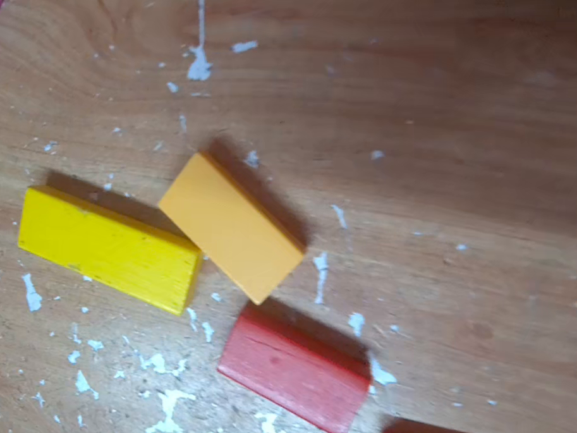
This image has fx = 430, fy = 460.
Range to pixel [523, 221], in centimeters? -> 18.3cm
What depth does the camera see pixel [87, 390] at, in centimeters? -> 20.8cm
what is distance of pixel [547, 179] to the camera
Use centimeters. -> 18.1cm
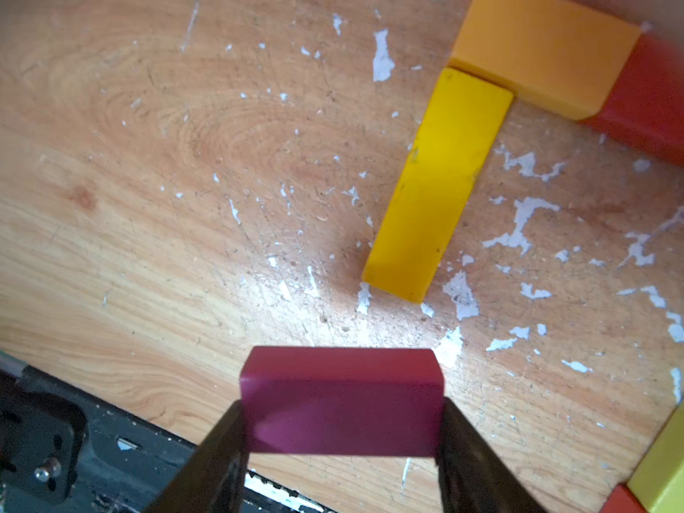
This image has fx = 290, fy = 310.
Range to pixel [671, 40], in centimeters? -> 11.3cm
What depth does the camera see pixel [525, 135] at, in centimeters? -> 12.7cm
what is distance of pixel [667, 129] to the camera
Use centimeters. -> 10.7cm
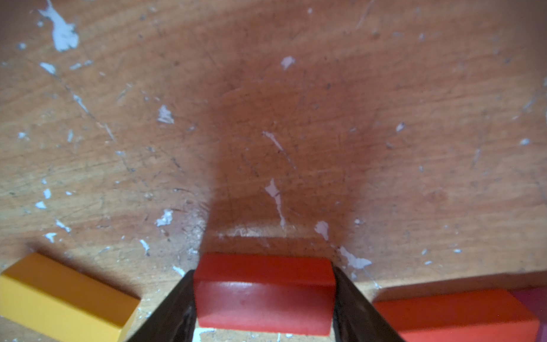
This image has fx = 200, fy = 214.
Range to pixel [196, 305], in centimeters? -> 8.6cm
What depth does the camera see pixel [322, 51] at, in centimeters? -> 6.9cm
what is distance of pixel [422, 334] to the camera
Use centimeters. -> 9.0cm
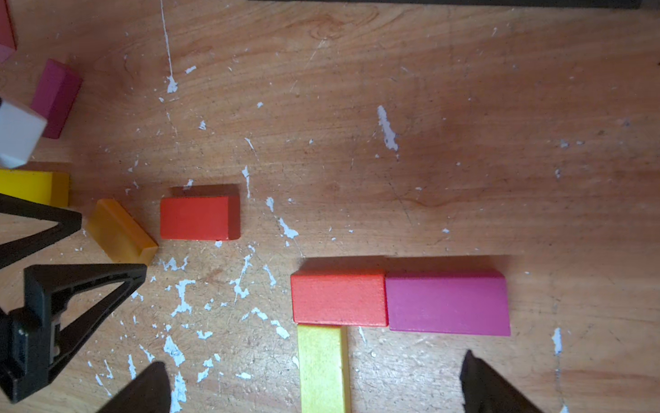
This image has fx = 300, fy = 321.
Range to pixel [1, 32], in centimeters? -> 28.7cm
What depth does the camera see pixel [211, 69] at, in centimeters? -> 22.9cm
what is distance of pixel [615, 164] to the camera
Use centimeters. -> 15.9cm
